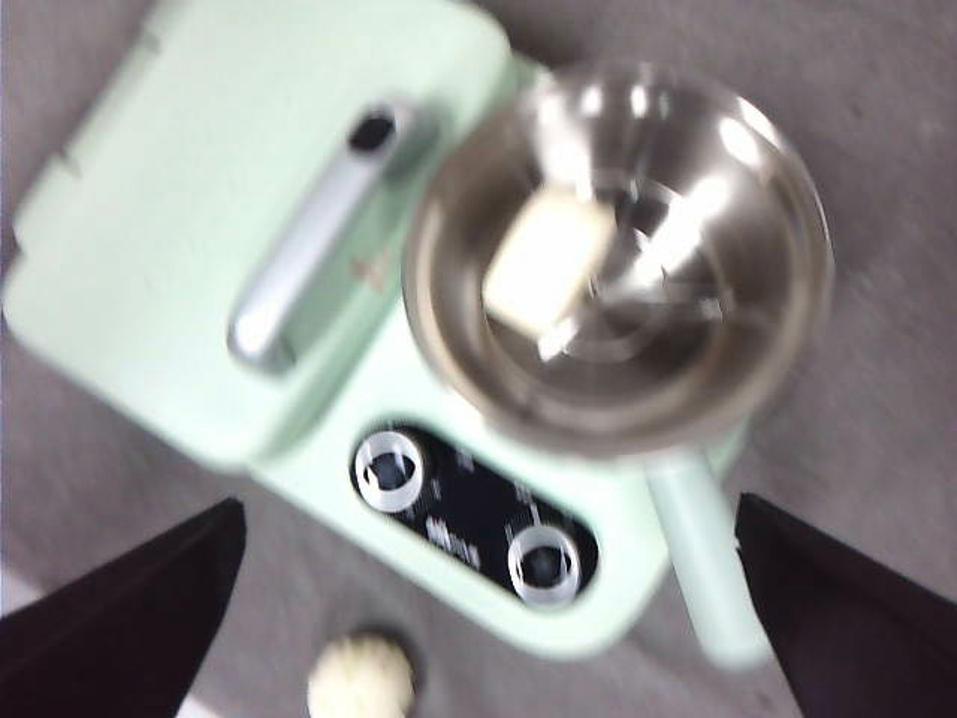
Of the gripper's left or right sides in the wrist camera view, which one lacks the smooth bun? Right
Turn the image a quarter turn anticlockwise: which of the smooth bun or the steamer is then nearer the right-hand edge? The smooth bun
